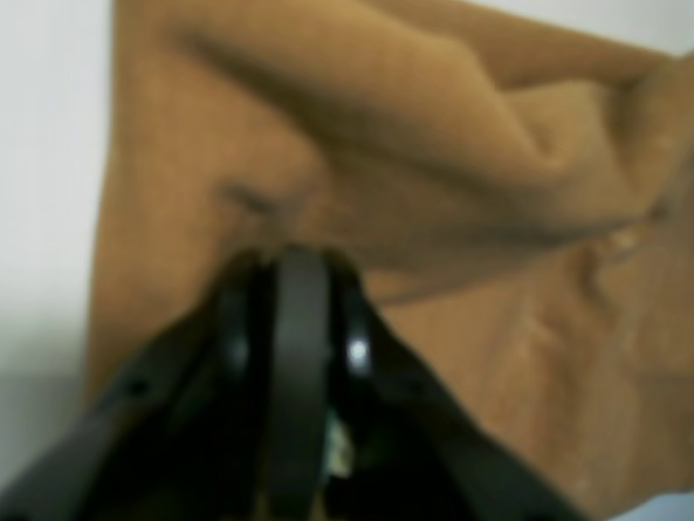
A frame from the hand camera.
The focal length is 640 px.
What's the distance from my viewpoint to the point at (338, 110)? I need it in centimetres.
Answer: Around 12.3 centimetres
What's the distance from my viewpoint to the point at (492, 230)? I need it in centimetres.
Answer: Around 14.1 centimetres
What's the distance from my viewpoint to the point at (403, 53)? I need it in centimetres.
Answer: Around 12.6 centimetres
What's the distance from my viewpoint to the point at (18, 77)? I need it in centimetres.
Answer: Around 10.5 centimetres
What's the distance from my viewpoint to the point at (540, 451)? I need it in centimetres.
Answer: Around 17.9 centimetres
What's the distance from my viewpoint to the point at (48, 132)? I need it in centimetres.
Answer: Around 11.0 centimetres
